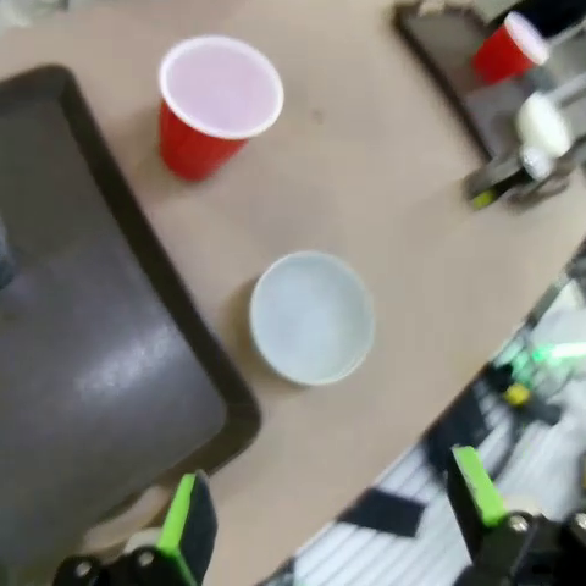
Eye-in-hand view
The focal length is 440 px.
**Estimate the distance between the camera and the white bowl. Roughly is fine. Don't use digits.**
four hundred five millimetres

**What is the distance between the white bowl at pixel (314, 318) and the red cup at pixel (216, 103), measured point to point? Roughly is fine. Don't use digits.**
two hundred seven millimetres

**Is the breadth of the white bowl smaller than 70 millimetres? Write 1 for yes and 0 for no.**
0

